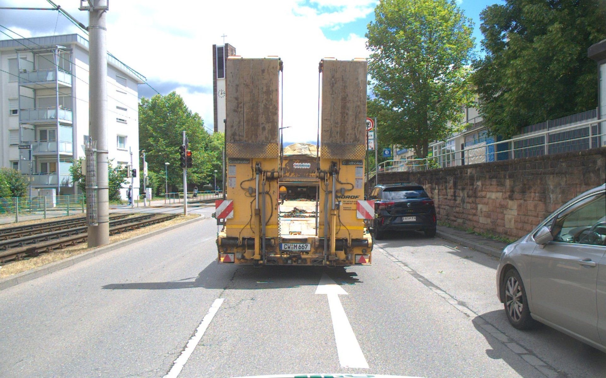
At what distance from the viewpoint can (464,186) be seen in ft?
49.4

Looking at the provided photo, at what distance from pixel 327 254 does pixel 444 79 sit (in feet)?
65.6

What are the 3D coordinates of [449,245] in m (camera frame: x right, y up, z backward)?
(3.57, -1.43, -12.88)

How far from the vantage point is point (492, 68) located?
19975 millimetres

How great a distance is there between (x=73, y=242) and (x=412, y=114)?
16.4 m

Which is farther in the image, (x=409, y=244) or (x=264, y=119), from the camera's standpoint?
(x=409, y=244)

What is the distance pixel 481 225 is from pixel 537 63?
16.8 ft

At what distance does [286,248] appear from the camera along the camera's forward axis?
27.7ft

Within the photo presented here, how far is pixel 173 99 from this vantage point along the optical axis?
6607cm

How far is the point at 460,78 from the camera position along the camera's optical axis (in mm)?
23847

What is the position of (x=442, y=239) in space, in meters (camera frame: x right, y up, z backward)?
(3.70, -1.42, -14.08)

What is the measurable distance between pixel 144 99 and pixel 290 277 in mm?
62202

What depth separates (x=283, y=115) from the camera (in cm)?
823

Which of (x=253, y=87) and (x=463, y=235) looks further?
(x=463, y=235)

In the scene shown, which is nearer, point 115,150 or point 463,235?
point 463,235

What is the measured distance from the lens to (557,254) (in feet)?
15.7

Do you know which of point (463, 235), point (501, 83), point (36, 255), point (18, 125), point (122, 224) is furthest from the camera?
point (18, 125)

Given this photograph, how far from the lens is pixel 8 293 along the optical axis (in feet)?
23.9

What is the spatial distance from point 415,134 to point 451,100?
3238mm

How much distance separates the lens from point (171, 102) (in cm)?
6536

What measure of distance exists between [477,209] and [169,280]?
9.11 meters

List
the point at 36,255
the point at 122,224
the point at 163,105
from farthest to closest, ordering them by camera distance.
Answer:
the point at 163,105
the point at 122,224
the point at 36,255

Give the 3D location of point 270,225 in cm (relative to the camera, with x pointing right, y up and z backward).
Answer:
(-60, -61, -823)
